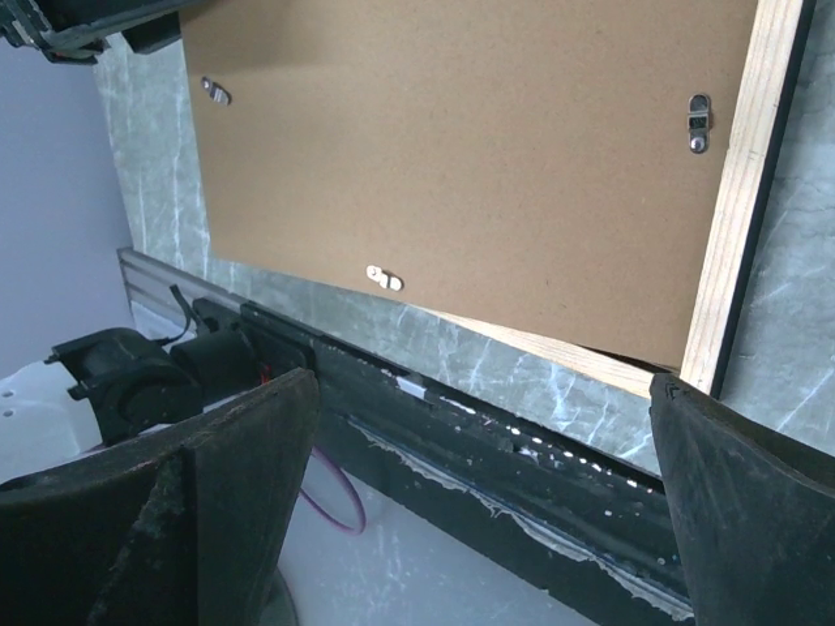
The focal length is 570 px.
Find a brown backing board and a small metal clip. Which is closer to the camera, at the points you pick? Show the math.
Brown backing board: at (445, 144), depth ≈ 28.0 cm
Small metal clip: at (698, 103), depth ≈ 22.7 cm
Comparison: 22.7 < 28.0
Closer to the camera: small metal clip
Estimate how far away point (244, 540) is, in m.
0.106
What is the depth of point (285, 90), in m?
0.303
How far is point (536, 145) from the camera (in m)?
0.267
